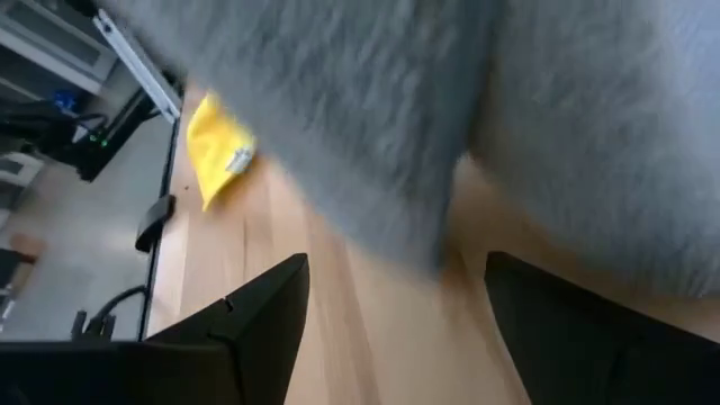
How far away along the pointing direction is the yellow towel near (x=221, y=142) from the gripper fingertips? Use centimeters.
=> Approximately 18.2 cm
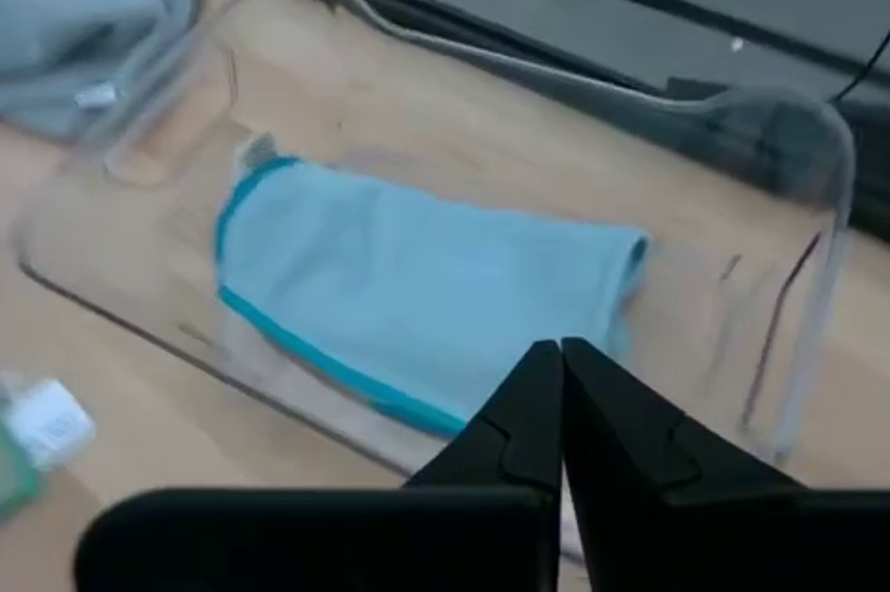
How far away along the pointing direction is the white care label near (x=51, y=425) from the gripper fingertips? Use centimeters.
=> Approximately 14.0 cm
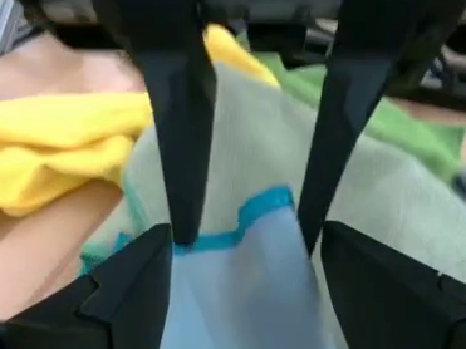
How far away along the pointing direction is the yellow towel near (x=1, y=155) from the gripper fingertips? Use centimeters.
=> Approximately 17.6 cm
